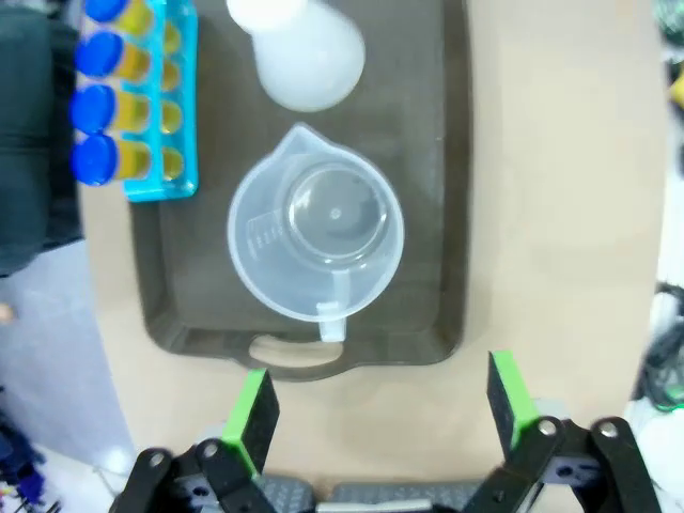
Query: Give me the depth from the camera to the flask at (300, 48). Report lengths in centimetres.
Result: 20.0 cm
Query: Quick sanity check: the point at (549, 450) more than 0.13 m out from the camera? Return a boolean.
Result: False
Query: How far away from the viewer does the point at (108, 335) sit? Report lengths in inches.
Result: 14.7 in
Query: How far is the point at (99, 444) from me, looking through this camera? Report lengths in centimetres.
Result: 161.0 cm
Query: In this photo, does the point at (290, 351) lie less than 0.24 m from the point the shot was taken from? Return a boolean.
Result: False
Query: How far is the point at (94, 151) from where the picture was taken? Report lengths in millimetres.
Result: 205 mm
